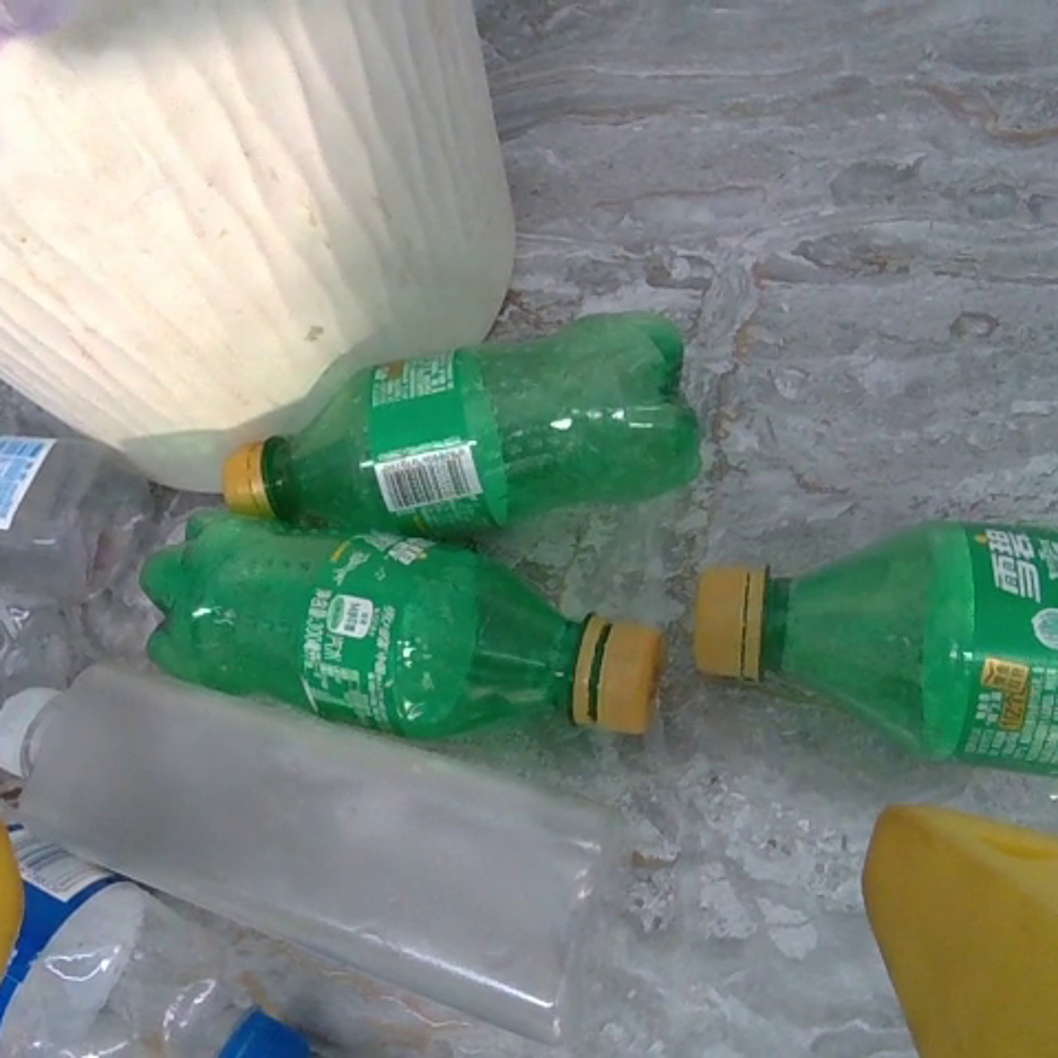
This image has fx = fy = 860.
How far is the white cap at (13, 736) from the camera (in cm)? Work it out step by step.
Actual size ~ 2.6 cm
Edges: (1, 765), (34, 688)
Size in the image = sqrt((34 - 1)**2 + (765 - 688)**2) = 84 px
Depth = focal length * actual size / size in the image = 860 * 2.6 / 84 = 26.6 cm
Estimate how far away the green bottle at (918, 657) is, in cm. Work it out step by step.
Actual size ~ 5.5 cm
Edges: (912, 749), (927, 525)
Size in the image = sqrt((927 - 912)**2 + (749 - 525)**2) = 225 px
Depth = focal length * actual size / size in the image = 860 * 5.5 / 225 = 21.0 cm
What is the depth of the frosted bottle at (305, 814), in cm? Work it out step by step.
Actual size ~ 5.4 cm
Edges: (267, 930), (335, 725)
Size in the image = sqrt((335 - 267)**2 + (930 - 725)**2) = 216 px
Depth = focal length * actual size / size in the image = 860 * 5.4 / 216 = 21.5 cm
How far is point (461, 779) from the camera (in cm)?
21.9
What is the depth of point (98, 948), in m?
0.230
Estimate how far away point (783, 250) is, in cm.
32.8
